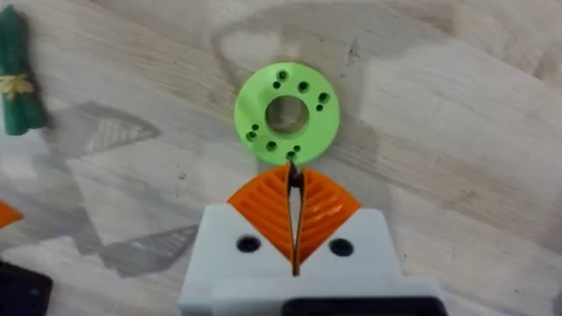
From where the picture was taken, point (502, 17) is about 10.1 inches away.
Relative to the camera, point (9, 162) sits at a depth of 12.0 inches.
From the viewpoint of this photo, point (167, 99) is 11.1 inches away.
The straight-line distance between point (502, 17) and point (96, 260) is 17.6 inches.
